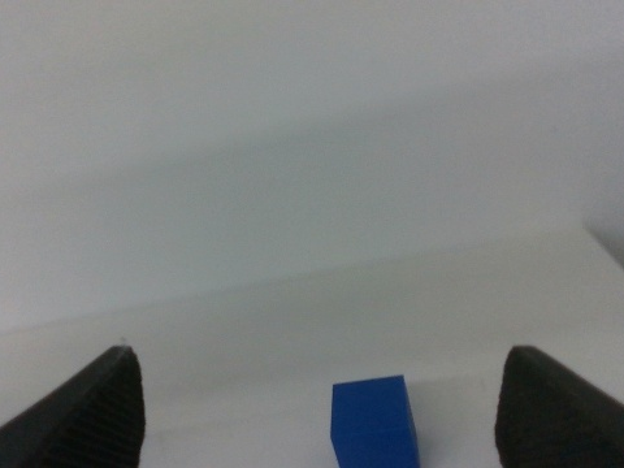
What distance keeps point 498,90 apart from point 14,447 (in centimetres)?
58.4

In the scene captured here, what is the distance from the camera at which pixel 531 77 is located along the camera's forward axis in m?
0.582

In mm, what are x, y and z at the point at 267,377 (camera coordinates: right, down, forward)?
(-39, 124, 505)

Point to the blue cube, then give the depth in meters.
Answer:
[375,423], 0.358 meters

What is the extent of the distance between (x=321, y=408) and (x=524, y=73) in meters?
0.373

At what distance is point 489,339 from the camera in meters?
0.486

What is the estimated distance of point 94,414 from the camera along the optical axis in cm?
9.2

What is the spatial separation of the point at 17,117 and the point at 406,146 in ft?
1.336

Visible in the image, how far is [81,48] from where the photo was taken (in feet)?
1.870

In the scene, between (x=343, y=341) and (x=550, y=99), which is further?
(x=550, y=99)

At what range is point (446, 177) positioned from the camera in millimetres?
633

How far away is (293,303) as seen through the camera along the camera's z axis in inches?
23.68

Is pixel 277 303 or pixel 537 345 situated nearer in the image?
pixel 537 345

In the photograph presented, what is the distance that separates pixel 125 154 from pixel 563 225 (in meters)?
0.469

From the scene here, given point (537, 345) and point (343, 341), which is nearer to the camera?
point (537, 345)

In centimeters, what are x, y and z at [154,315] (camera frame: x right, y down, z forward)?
(-17.3, 8.9, 63.9)

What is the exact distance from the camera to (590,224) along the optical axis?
65.7 centimetres

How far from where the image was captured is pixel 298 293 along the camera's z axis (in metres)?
0.616
